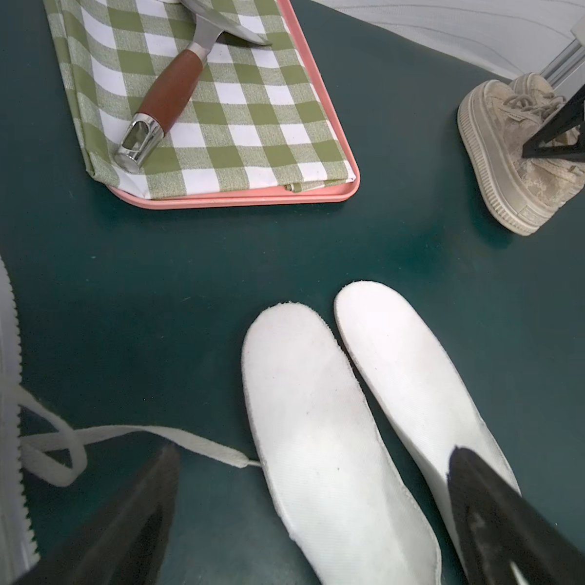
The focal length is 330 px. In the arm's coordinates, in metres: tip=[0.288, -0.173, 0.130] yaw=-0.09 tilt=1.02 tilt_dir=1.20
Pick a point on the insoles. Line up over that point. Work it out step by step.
Insoles: at (308, 430)
Where the gripper would land: (235, 474)
Offset right in the image ≈ 0.038 m
Offset up in the image ≈ 0.023 m
Image right, in the arm's axes = (cos(yaw), sin(yaw)) = (cos(-0.09), sin(-0.09)) = (0.996, -0.090)
Image up, in the arm's axes = (-sin(yaw), cos(yaw)) = (0.090, 0.996)
Move = offset right * image right + offset up * image up = 0.038 * (0.996, -0.090) + 0.023 * (0.090, 0.996) = (0.040, 0.019) m
Target = tip + move = (0.288, -0.173) + (0.040, 0.019) = (0.328, -0.154) m
Distance to move = sqrt(0.040^2 + 0.019^2) = 0.044 m
Lined up before the move (within 0.02 m)? 0.044 >= 0.02, so no
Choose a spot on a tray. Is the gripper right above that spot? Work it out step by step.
Tray: at (236, 201)
Where the gripper would land: (235, 474)
Offset right in the image ≈ -0.021 m
Offset up in the image ≈ 0.171 m
Image right, in the arm's axes = (cos(yaw), sin(yaw)) = (cos(-0.09), sin(-0.09)) = (0.996, -0.090)
Image up, in the arm's axes = (-sin(yaw), cos(yaw)) = (0.090, 0.996)
Move = offset right * image right + offset up * image up = -0.021 * (0.996, -0.090) + 0.171 * (0.090, 0.996) = (-0.006, 0.172) m
Target = tip + move = (0.288, -0.173) + (-0.006, 0.172) = (0.282, -0.001) m
Distance to move = sqrt((-0.006)^2 + 0.172^2) = 0.172 m
Lined up (within 0.02 m)? 0.172 >= 0.02, so no
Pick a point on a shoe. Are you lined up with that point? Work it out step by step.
Shoe: at (500, 172)
Where the gripper would land: (235, 474)
Offset right in the image ≈ 0.278 m
Offset up in the image ≈ 0.303 m
Image right, in the arm's axes = (cos(yaw), sin(yaw)) = (cos(-0.09), sin(-0.09)) = (0.996, -0.090)
Image up, in the arm's axes = (-sin(yaw), cos(yaw)) = (0.090, 0.996)
Move = offset right * image right + offset up * image up = 0.278 * (0.996, -0.090) + 0.303 * (0.090, 0.996) = (0.304, 0.277) m
Target = tip + move = (0.288, -0.173) + (0.304, 0.277) = (0.592, 0.104) m
Distance to move = sqrt(0.304^2 + 0.277^2) = 0.411 m
Lined up (within 0.02 m)? 0.411 >= 0.02, so no
